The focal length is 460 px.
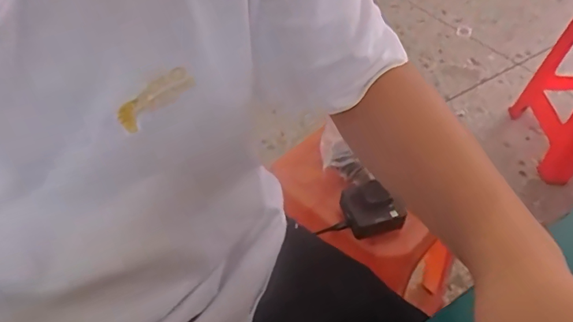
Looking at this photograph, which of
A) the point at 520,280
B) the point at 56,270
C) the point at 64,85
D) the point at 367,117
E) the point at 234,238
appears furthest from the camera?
the point at 234,238

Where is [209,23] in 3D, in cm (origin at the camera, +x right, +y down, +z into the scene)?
(-4.6, -8.3, 27.7)

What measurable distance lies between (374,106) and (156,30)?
183 mm

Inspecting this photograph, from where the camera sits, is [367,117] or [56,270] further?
[367,117]

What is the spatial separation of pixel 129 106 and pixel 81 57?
0.155 ft

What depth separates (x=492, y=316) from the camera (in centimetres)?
20.5

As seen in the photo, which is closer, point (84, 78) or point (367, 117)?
point (84, 78)

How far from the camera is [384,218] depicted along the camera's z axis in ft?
2.19

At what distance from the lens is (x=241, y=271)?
0.42 metres

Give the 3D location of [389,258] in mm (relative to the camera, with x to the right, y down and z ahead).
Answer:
(151, 144, 674)

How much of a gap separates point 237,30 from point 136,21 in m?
0.07

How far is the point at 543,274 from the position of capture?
0.20m

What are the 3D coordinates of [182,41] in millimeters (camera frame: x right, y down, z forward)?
(-61, -70, 270)

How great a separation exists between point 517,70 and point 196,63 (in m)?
2.00

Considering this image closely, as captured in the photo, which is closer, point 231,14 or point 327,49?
point 231,14

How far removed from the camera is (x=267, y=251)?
450 mm

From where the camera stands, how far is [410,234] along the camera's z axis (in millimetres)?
683

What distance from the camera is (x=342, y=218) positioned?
695 mm

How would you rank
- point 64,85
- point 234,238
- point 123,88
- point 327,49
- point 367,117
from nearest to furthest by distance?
point 64,85
point 123,88
point 327,49
point 367,117
point 234,238

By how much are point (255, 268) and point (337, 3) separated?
0.25 metres

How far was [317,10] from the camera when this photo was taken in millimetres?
312

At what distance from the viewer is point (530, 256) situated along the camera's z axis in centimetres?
21.4

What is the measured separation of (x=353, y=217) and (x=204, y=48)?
448 millimetres
